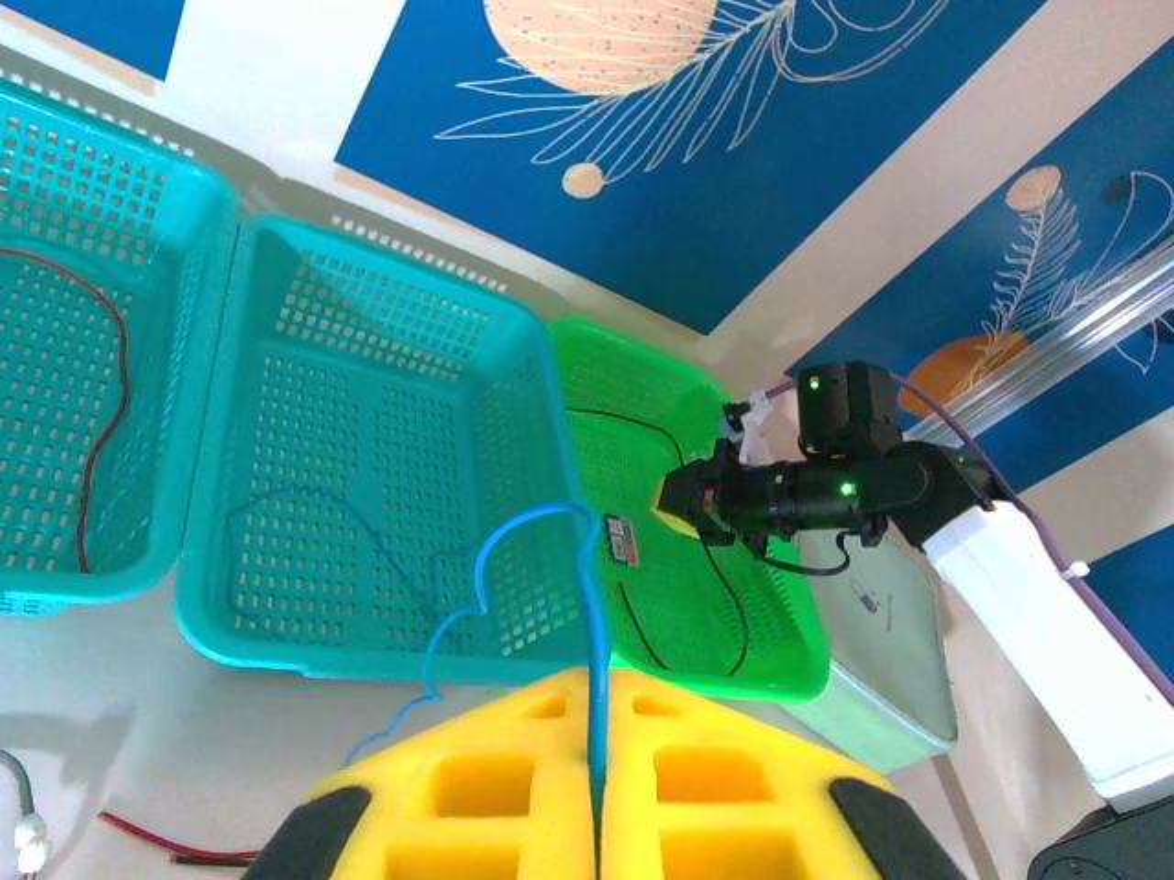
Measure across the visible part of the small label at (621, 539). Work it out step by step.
True span ≈ 5.0 cm
Edges: (617, 517), (627, 566)
Span in the image = √((627 - 617)² + (566 - 517)²) = 50 px
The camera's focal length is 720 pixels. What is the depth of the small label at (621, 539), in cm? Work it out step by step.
Distance = focal length × true span / span in the image = 720 × 5.0 / 50 = 72.0 cm
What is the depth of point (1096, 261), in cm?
78.3
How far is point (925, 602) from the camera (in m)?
0.815
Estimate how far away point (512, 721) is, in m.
0.076
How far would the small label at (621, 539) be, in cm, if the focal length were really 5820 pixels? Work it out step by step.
Distance = focal length × true span / span in the image = 5820 × 5.0 / 50 = 582.0 cm
